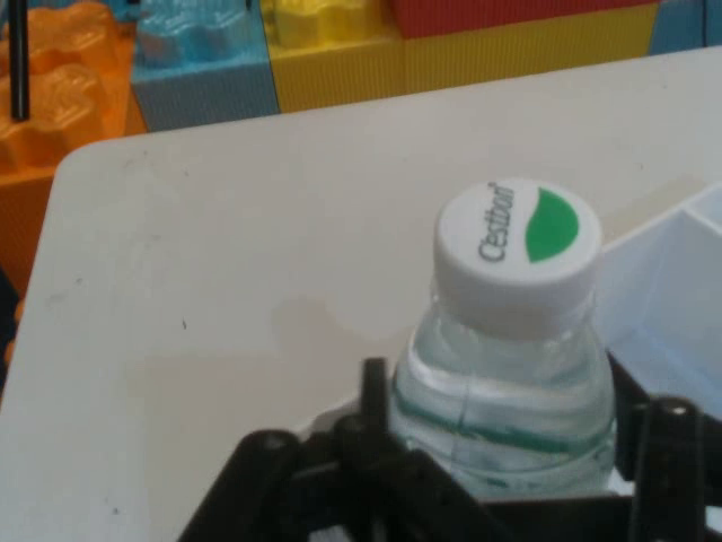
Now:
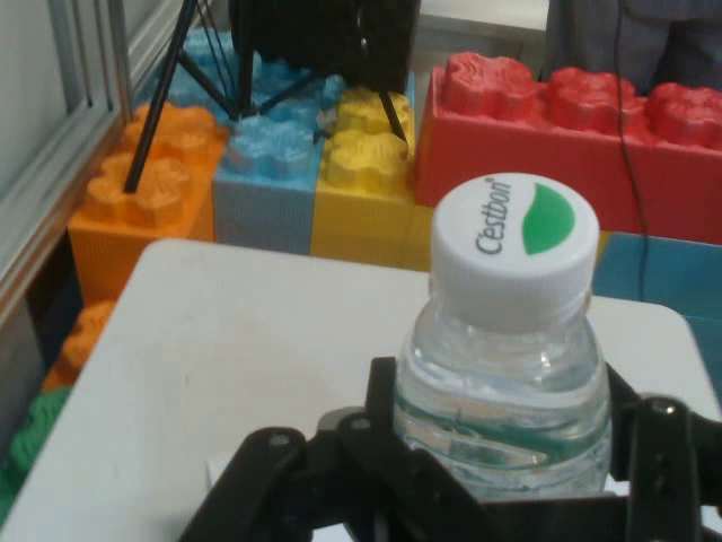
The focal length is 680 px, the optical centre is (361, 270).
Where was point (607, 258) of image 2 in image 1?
[657, 42]
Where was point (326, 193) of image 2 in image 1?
[285, 58]
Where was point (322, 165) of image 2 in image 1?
[267, 30]
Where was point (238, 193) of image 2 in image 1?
[171, 92]
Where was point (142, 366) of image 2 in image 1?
[103, 321]
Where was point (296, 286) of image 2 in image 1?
[296, 151]
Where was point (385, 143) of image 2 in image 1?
out of view
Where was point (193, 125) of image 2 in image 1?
[83, 22]
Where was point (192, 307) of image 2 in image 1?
[153, 220]
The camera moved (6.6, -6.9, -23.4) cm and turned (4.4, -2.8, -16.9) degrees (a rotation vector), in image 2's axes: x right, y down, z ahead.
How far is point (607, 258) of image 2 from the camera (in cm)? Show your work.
Same point in image 1: (657, 42)
Lens distortion: small
Without the rotation = (657, 42) rotated by (-4.4, 2.8, 16.9) degrees = (738, 194)
Parallax in x = 738 - 607 = 131 px
Pixels from centre = 738 - 361 = 377 px
Depth = (focal length * move right - pixels from centre * move ahead) / parallax = (680 * 6.6 - 377 * (-23.4)) / 131 = (4488 - (-8821.8)) / 131 = 13309.8 / 131 = 101.6 cm
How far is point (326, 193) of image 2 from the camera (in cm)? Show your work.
Same point in image 1: (285, 58)
Lens distortion: small
Without the rotation = (285, 58) rotated by (-4.4, 2.8, 16.9) degrees = (375, 106)
Parallax in y = 106 - 193 = -87 px
Pixels from centre = 106 - 270 = -164 px
Depth = (focal length * move down - pixels from centre * move ahead) / parallax = (680 * (-6.9) - (-164) * (-23.4)) / (-87) = (-4692 - 3837.6) / (-87) = -8529.6 / (-87) = 98.0 cm
